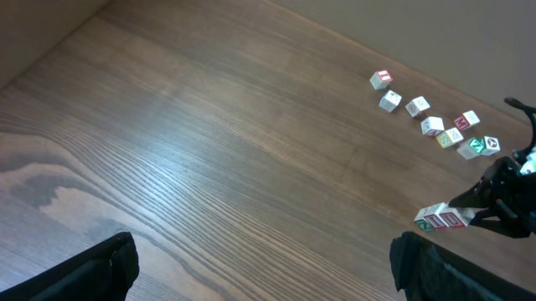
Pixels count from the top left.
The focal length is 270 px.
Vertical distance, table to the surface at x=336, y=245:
0 cm.
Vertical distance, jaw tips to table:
37 cm.
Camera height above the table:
47 cm.
